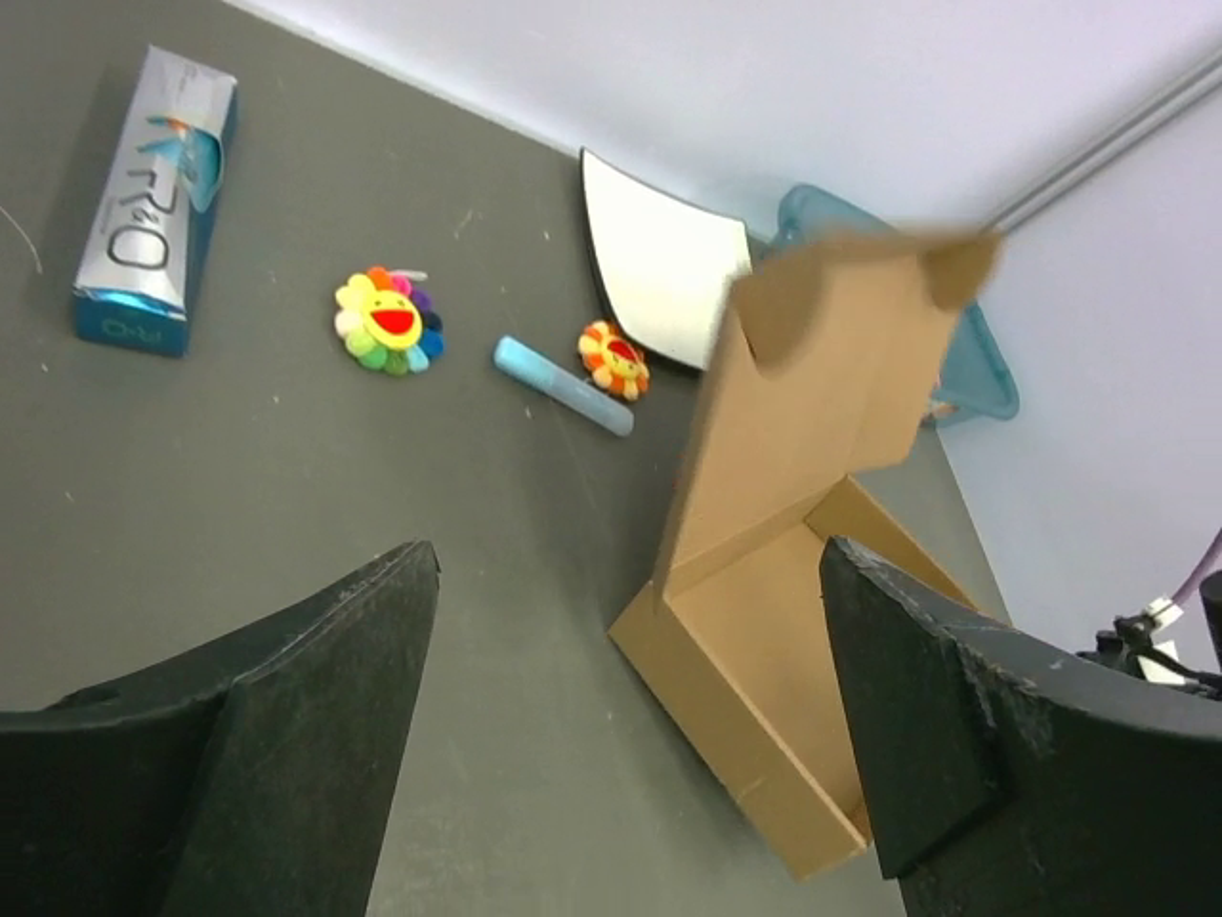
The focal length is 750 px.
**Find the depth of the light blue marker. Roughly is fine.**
519 millimeters

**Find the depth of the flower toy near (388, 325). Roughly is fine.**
465 millimeters

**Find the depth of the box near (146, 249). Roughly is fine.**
359 millimeters

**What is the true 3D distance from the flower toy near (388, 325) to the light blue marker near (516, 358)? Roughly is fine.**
91 millimeters

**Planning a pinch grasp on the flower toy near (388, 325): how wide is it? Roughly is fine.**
69 millimeters

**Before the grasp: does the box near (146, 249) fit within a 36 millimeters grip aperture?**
no

